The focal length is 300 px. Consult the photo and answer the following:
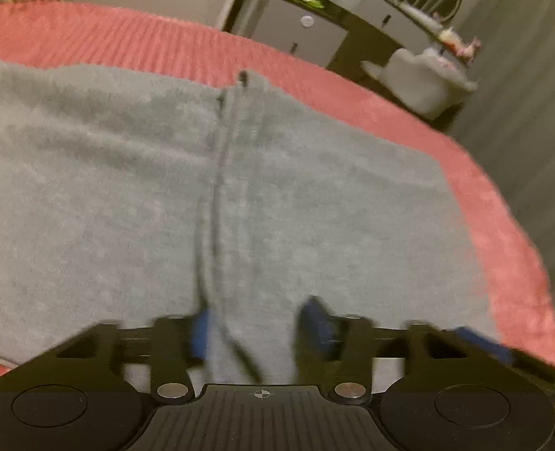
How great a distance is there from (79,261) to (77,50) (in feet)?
1.10

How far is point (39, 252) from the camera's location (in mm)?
131

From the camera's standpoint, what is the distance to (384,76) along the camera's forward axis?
1.29 metres

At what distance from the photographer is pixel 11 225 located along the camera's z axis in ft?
0.42

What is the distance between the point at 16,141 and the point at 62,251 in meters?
0.10

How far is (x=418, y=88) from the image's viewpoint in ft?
4.03

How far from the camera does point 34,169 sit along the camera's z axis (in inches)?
5.89

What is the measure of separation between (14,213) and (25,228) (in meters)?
0.01

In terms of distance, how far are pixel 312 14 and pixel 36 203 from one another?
1.41m

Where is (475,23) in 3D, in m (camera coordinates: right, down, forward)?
(1.334, -1.339, 1.323)

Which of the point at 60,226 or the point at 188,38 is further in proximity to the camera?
the point at 188,38

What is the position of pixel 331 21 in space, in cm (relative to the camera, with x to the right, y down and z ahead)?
(26.6, -96.0, 116.0)

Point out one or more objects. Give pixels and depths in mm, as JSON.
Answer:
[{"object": "red bedspread", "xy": [139, 40], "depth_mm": 342}, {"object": "light chair", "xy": [421, 77], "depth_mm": 1177}]

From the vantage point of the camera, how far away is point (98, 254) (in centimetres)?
14.9

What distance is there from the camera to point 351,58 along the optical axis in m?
1.37

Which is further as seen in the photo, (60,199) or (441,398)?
(60,199)

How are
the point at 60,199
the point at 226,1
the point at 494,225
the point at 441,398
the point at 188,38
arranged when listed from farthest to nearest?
the point at 226,1 > the point at 494,225 > the point at 188,38 > the point at 60,199 > the point at 441,398

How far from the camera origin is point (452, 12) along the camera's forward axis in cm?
135.5
